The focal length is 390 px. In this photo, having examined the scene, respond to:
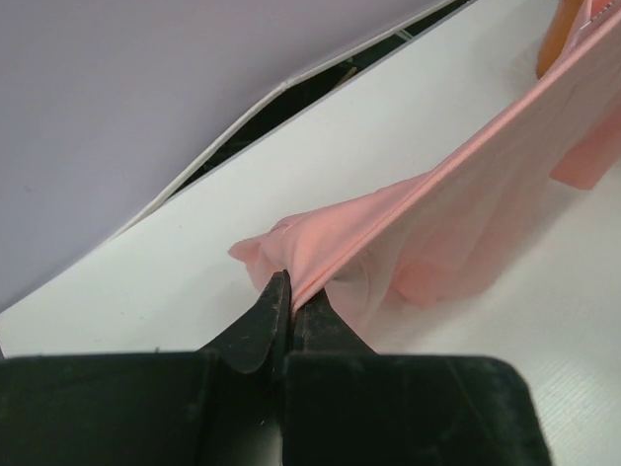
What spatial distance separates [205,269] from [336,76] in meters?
0.45

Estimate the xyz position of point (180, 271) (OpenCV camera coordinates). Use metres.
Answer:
(-0.193, 0.056, 0.571)

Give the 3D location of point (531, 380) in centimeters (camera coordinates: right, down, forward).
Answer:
(26.6, 17.8, 45.6)

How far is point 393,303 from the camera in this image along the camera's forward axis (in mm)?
512

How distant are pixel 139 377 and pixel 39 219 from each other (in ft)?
2.06

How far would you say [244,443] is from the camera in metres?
0.06

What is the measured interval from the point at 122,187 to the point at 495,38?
0.70 metres

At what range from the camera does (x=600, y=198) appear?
0.54m

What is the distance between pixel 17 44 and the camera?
39.5cm

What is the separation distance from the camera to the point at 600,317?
1.568 ft

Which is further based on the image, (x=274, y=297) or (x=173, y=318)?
(x=173, y=318)

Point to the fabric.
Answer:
(389, 228)

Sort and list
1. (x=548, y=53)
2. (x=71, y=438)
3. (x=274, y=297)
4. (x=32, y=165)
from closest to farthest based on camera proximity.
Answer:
(x=71, y=438), (x=274, y=297), (x=32, y=165), (x=548, y=53)

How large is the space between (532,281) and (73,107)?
2.051ft

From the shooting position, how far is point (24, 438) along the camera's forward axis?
3.0 cm

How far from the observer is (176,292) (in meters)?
0.56

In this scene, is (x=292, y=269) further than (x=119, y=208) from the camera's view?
No

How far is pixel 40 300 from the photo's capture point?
0.58 m
